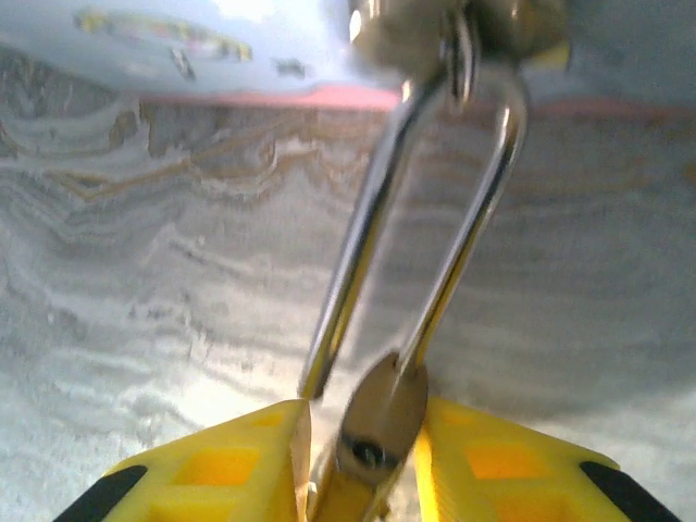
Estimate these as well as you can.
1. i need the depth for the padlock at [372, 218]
That's 0.090 m.
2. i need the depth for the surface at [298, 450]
That's 0.077 m.
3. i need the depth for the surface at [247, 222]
That's 0.100 m.
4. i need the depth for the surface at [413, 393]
That's 0.084 m.
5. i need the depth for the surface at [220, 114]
That's 0.099 m.
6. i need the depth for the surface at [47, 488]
That's 0.123 m.
